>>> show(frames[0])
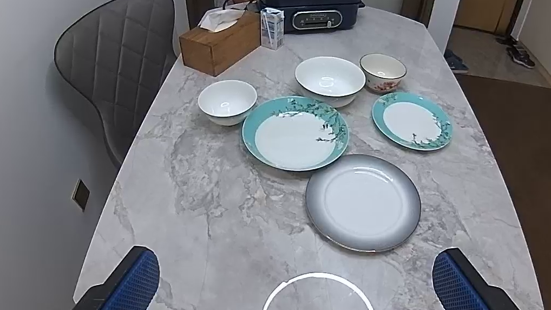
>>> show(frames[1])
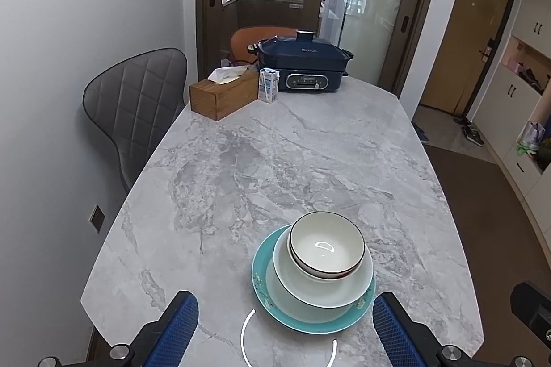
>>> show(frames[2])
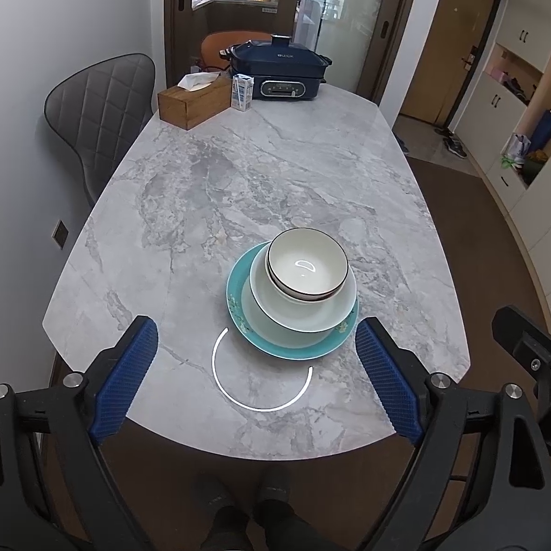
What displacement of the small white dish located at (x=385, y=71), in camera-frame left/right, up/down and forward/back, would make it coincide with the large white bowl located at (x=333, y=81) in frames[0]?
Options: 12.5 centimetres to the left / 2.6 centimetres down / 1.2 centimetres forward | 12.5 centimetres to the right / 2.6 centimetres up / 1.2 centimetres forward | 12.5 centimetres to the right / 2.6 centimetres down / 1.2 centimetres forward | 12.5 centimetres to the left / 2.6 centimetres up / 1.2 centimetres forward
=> 12.5 centimetres to the left / 2.6 centimetres down / 1.2 centimetres forward
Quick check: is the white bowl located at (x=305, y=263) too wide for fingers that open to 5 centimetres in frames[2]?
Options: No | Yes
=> Yes
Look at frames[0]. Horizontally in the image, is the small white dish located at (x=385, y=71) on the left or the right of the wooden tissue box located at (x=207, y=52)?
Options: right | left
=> right
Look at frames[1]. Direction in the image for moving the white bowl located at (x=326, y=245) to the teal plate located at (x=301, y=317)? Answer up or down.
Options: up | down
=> down
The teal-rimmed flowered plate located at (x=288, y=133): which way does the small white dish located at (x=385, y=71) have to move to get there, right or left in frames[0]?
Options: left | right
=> left
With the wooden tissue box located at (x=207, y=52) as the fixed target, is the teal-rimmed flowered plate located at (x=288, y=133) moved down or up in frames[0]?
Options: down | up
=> up
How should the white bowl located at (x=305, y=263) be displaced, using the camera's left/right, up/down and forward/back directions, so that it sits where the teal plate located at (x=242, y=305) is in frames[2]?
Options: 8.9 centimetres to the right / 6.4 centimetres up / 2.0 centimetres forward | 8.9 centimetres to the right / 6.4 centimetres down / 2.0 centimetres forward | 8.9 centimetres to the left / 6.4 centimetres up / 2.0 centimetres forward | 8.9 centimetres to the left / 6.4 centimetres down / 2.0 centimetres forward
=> 8.9 centimetres to the left / 6.4 centimetres down / 2.0 centimetres forward
